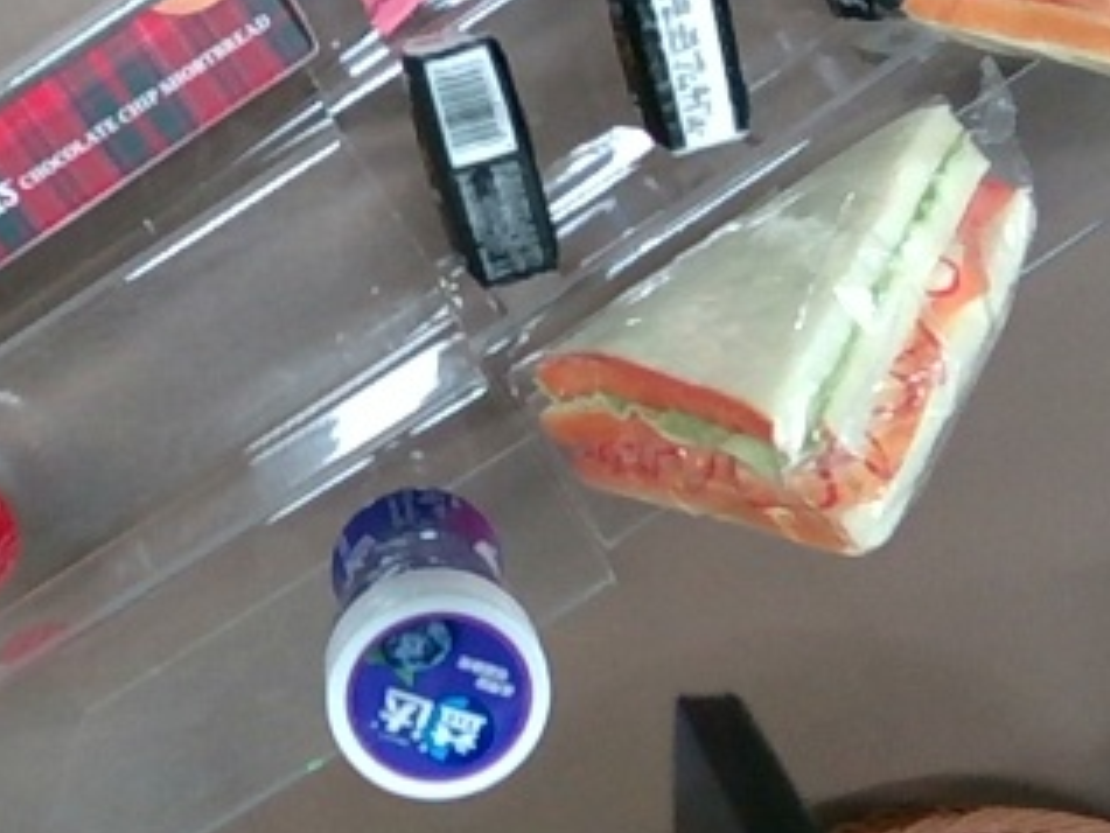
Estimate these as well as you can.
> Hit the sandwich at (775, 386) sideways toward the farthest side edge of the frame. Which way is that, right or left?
left
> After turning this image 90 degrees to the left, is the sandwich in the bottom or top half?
top
